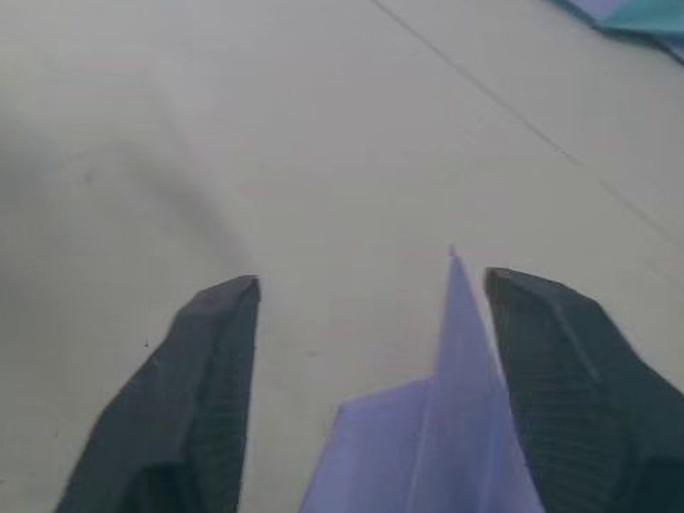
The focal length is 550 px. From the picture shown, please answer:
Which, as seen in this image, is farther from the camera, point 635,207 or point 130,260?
point 635,207

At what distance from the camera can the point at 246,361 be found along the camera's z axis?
0.083 metres

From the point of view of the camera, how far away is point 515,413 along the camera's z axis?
0.085 metres

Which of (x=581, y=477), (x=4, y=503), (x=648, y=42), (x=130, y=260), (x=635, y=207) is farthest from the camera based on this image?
(x=648, y=42)

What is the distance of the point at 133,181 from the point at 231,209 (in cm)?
4.0

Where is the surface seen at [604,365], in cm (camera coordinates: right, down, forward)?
(3.1, 1.3, 6.6)

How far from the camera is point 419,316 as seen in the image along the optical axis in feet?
0.599

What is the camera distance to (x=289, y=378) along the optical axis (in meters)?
0.156

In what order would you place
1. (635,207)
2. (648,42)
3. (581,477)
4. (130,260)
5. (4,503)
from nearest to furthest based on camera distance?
1. (581,477)
2. (4,503)
3. (130,260)
4. (635,207)
5. (648,42)

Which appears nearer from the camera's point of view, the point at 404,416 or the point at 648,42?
the point at 404,416

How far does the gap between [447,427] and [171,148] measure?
6.28 inches

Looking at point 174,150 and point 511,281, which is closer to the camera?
point 511,281

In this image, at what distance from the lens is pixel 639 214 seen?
0.255 meters

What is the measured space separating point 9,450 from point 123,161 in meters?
0.120

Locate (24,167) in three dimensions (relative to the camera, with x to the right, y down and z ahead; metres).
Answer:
(-0.119, -0.033, 0.202)

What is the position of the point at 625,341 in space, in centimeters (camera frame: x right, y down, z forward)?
(3.5, 1.1, 7.0)

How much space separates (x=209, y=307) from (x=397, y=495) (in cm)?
6.9

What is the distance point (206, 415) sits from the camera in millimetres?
63

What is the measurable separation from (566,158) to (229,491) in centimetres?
26.1

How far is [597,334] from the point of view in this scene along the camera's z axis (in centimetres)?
7.1

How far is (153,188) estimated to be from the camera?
0.207 meters

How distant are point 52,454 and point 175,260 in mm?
71

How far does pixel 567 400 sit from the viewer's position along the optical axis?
0.069m
